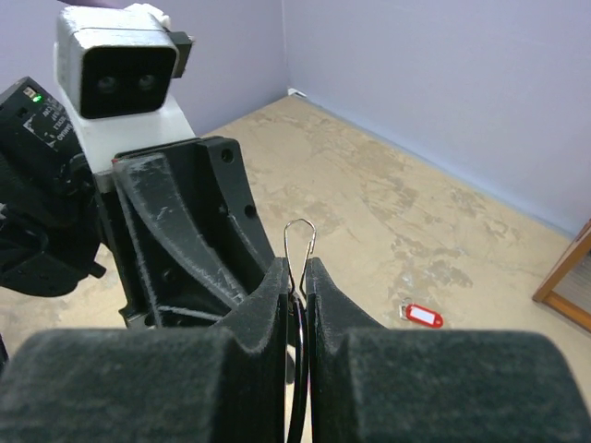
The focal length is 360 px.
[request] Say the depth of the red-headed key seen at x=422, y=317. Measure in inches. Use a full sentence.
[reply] Measured from the camera, the red-headed key seen at x=422, y=317 is 18.5in away.
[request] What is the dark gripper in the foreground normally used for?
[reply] It is normally used for grasping and holding objects.
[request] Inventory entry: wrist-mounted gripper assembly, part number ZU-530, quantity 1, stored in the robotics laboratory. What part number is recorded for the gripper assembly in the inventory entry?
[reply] Part number ZU-530
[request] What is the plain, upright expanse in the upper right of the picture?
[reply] It is a wall.
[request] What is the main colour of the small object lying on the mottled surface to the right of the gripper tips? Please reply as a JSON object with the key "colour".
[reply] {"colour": "red"}
